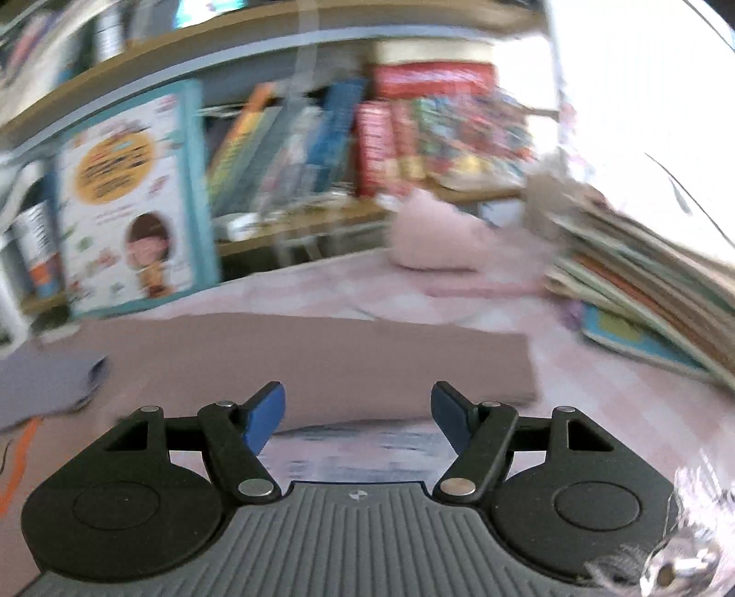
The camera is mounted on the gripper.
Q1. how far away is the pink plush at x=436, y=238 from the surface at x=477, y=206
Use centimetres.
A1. 18.2 centimetres.

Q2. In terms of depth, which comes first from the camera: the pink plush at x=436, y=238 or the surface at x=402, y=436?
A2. The surface at x=402, y=436.

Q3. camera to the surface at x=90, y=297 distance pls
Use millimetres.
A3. 362 millimetres.

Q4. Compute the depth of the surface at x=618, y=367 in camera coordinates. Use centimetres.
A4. 19.1 centimetres.

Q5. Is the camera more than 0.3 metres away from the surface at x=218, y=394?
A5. No.

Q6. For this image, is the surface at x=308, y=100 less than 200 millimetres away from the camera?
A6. No.

